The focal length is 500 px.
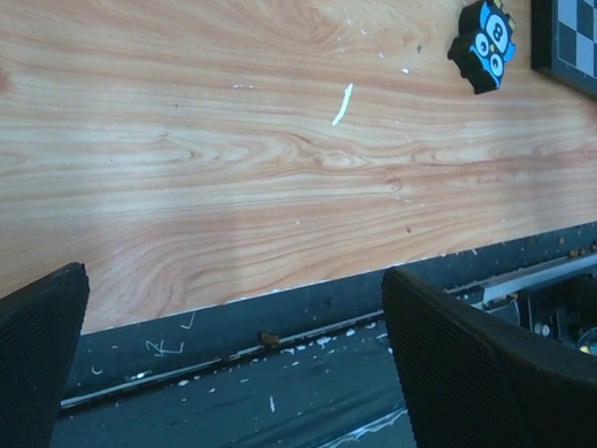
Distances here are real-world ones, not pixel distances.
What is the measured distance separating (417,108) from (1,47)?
10.92 inches

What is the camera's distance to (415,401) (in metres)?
0.13

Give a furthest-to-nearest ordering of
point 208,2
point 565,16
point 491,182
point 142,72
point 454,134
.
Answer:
point 565,16 → point 491,182 → point 454,134 → point 208,2 → point 142,72

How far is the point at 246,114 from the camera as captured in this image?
0.28m

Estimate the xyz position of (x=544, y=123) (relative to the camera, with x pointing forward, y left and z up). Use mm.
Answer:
(498, -230, 95)

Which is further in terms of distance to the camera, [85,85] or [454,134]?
[454,134]

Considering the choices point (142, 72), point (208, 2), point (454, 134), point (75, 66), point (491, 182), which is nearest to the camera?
point (75, 66)

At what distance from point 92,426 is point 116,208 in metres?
0.10

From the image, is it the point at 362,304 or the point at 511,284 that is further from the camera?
the point at 511,284

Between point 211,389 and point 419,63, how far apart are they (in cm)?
27.3

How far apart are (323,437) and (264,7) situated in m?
0.26

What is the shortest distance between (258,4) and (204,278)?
160mm

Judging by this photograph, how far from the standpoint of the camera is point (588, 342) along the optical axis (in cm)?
50.0

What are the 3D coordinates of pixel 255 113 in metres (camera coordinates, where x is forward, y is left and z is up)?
(0.280, 0.025, 0.063)

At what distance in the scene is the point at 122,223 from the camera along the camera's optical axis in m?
0.23

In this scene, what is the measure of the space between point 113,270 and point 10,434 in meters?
0.13

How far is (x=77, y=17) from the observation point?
0.706 ft

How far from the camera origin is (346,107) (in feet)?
1.07

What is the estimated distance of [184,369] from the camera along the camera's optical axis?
0.836 feet

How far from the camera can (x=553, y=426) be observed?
0.246 ft

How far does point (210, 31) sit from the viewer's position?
10.31 inches

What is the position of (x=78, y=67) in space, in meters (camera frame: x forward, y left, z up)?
(0.215, 0.101, 0.072)

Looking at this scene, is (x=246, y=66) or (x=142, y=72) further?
(x=246, y=66)
